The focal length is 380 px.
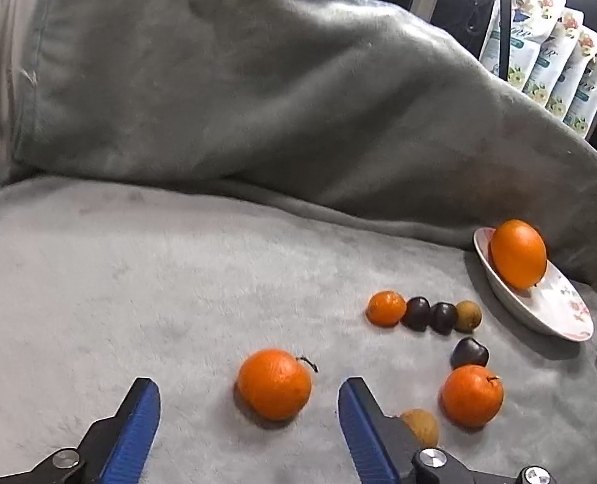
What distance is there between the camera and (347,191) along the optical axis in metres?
0.364

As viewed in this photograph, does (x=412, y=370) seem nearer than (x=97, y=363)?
No

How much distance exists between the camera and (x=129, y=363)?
16.9cm

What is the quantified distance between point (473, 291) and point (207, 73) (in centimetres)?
30.9

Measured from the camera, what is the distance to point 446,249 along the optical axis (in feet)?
1.286

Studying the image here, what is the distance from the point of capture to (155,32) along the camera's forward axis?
24.7 centimetres

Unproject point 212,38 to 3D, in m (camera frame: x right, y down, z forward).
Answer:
(-0.061, -0.161, 0.257)

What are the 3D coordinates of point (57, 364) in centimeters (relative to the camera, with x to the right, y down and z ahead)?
(-11.9, 5.9, 15.1)

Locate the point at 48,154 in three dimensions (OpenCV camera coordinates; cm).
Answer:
(-19.9, -7.9, 25.1)

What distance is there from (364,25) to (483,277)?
273 millimetres

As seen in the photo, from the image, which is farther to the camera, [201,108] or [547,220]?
[547,220]

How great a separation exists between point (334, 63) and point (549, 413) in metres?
0.328

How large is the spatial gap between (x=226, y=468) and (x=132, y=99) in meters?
0.275

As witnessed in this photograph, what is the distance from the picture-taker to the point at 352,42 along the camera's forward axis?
27.2 centimetres

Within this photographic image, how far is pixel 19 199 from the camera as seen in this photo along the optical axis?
0.237 meters

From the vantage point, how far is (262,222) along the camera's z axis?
31.3cm

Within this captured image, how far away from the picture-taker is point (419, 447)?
79 millimetres

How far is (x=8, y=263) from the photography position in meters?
0.188

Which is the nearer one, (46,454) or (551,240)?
(46,454)

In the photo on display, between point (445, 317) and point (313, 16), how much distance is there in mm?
248

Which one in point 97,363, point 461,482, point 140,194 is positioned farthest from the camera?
point 140,194

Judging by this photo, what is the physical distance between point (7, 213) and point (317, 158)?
269 mm

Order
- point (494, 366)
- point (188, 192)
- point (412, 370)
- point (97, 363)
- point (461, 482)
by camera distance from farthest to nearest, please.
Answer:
point (188, 192), point (494, 366), point (412, 370), point (97, 363), point (461, 482)
